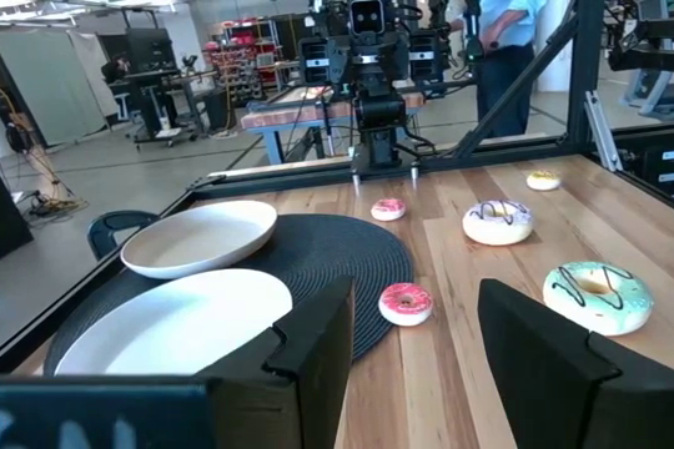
Prompt: If only the green-cream donut at (597, 296) can be moved, which way, left or right, should it go in the camera image to line up with the gripper? Return JSON.
Response: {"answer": "left"}

Prompt: Which one, the larger pink donut at (406, 311) or the green-cream donut at (597, 296), is not the leftmost of the two? Return JSON.
Response: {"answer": "the green-cream donut"}

